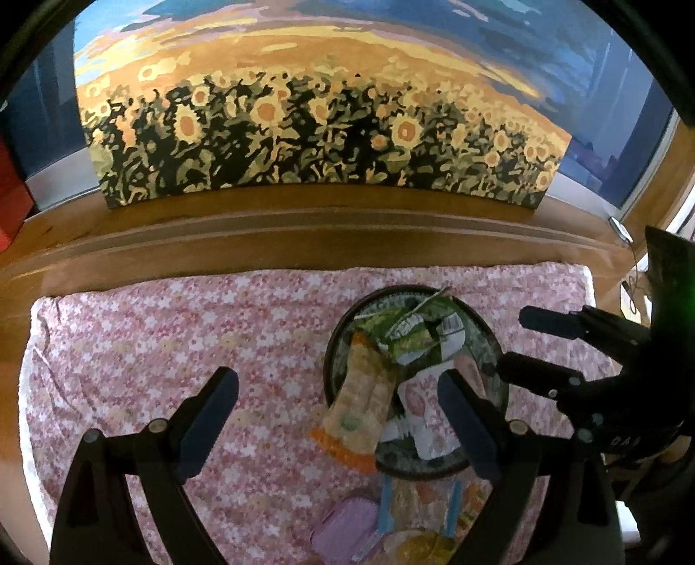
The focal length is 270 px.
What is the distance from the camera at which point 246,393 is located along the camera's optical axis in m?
0.19

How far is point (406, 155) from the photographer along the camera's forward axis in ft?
0.66

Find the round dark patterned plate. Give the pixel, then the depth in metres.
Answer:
(488,343), 0.230 metres

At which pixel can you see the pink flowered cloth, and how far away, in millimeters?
(173, 329), 200 millimeters

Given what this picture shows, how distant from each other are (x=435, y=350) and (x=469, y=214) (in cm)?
13.7

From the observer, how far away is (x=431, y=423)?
0.17 m

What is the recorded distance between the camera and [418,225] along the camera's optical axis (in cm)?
21.7

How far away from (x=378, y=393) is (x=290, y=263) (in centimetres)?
13.0

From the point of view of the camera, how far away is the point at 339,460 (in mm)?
146

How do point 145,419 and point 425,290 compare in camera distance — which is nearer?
point 145,419

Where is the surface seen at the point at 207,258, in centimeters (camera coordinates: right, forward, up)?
(-10.8, 20.4, 3.1)

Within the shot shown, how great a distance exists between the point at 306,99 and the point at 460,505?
331 millimetres

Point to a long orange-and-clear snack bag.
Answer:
(360, 391)

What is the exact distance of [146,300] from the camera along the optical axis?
19.8cm

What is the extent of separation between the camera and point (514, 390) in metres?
0.21

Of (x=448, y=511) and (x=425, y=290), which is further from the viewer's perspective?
(x=425, y=290)

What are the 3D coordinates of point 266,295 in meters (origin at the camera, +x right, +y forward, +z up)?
(-0.060, 0.222, 0.000)

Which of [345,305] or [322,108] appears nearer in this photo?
[322,108]

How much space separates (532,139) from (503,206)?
3.54 inches

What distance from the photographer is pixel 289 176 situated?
0.20m
